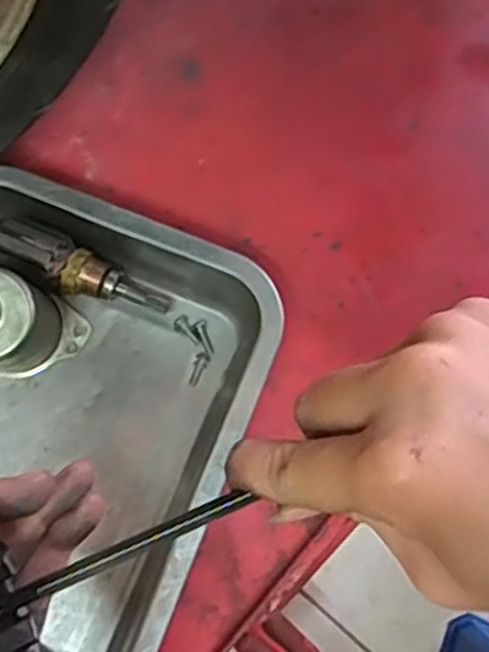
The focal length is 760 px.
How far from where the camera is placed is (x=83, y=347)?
0.450 metres

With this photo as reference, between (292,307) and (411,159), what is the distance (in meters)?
0.122

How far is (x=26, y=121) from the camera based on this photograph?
424 millimetres

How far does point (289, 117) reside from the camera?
0.479 meters

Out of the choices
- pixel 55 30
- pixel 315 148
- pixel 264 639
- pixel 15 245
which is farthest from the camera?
pixel 264 639

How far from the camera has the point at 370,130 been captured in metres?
0.480

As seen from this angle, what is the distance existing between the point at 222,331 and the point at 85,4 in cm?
19.4

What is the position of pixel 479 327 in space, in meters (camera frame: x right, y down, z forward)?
(0.069, 0.000, 0.222)

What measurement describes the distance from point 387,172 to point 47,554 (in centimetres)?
30.9

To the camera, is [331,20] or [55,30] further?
[331,20]

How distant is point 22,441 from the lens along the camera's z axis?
0.443 meters

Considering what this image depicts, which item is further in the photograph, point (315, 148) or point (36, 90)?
point (315, 148)

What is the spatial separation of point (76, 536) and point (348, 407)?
0.374 feet

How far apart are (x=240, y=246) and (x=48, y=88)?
5.72 inches

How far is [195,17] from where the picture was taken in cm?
49.5

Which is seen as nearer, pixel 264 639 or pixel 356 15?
pixel 356 15

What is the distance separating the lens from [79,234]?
0.448 meters

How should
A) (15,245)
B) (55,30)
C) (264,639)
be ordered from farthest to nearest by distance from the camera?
(264,639) → (15,245) → (55,30)

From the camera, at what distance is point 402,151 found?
18.77 inches

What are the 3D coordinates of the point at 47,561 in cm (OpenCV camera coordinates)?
(-6.9, 8.2, 27.7)

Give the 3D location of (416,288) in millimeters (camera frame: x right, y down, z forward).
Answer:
(105, -23, 463)

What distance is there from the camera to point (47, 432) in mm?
442

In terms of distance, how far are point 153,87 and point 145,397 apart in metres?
0.201
